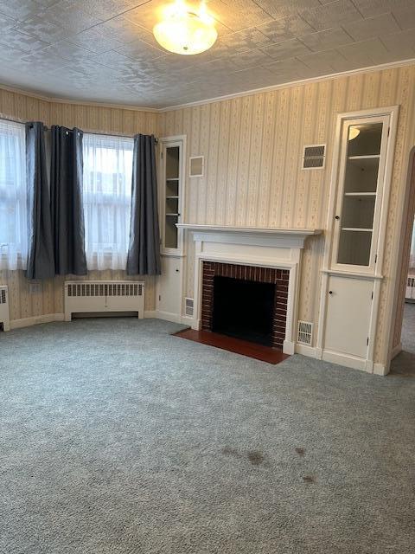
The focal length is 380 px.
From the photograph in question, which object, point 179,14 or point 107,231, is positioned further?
point 107,231

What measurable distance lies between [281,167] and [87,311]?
3.00m

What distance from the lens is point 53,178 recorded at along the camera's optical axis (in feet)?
14.9

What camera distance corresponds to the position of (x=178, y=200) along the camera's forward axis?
493cm

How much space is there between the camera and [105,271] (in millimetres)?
5027

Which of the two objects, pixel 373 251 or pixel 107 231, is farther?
pixel 107 231

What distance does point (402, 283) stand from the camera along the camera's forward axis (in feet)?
12.6

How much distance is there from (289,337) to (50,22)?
3409 mm

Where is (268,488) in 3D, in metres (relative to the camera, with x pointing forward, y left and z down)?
(1.95, -0.31, 1.08)

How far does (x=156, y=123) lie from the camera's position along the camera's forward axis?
16.2 ft

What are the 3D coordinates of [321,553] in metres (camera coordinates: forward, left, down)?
(1.57, -0.47, 1.14)

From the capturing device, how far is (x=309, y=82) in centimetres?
370

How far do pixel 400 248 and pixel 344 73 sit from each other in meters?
1.66

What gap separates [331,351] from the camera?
379 centimetres

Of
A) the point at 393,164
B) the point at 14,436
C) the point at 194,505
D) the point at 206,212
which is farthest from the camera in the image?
the point at 206,212

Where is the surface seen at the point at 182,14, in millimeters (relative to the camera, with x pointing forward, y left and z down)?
(2471, 159, -1698)

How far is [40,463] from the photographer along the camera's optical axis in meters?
2.07

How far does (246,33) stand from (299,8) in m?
0.46

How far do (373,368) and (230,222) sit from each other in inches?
84.5

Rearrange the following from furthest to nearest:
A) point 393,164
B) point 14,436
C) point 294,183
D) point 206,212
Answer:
point 206,212, point 294,183, point 393,164, point 14,436

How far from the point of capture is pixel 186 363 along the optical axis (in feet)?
11.8

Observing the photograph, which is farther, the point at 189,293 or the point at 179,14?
the point at 189,293

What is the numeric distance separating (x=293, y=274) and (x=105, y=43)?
105 inches
